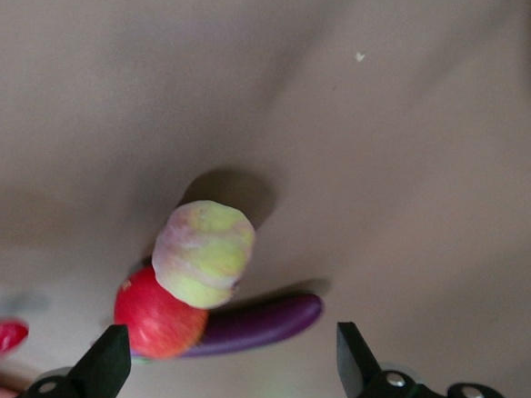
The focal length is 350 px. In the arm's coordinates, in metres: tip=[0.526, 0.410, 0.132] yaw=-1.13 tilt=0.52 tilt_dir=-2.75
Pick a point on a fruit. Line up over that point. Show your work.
Fruit: at (165, 326)
Where the gripper would land: (244, 177)
Error right in the picture ≈ -0.063 m
Error up in the picture ≈ -0.095 m
Picture right, in the arm's axes = (cos(yaw), sin(yaw)) = (cos(-1.13), sin(-1.13)) = (0.427, -0.904)
Picture up, in the arm's axes = (-sin(yaw), cos(yaw)) = (0.904, 0.427)
Move = error right × picture right + error up × picture up = -0.063 × (0.427, -0.904) + (-0.095) × (0.904, 0.427) = (-0.113, 0.016) m
Goal = tip + move = (0.526, 0.410) + (-0.113, 0.016) = (0.413, 0.426) m
Length of the move = √((-0.113)² + 0.016²) = 0.114 m
Lined up before the move (within 0.02 m)? 0.114 ≥ 0.02, so no
